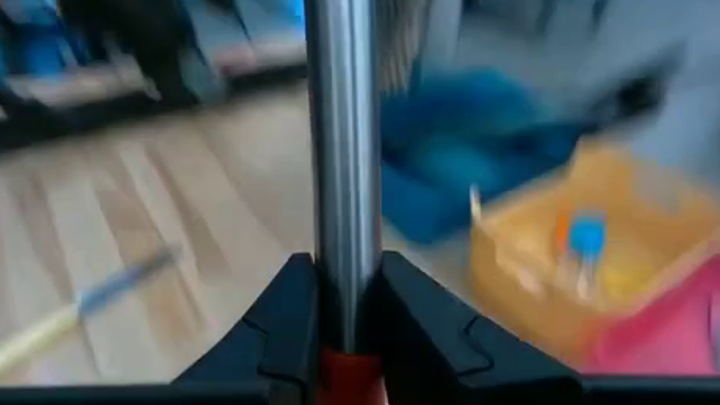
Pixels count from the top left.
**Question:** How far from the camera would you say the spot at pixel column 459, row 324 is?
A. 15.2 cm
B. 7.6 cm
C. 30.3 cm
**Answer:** B

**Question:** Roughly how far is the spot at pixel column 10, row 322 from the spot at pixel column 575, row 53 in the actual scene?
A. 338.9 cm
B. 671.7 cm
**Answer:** A

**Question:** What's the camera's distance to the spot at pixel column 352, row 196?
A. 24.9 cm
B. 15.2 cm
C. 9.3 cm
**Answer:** C

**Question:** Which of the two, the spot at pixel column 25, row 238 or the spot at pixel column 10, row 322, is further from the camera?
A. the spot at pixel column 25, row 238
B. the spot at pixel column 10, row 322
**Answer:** A

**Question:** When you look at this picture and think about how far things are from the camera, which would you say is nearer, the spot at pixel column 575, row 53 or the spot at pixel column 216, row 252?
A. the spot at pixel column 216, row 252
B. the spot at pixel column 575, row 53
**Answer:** A

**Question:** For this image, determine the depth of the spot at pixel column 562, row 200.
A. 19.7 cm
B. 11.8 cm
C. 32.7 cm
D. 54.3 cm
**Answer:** D

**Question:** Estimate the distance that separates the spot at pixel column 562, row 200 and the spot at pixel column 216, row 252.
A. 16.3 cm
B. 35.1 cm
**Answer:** B

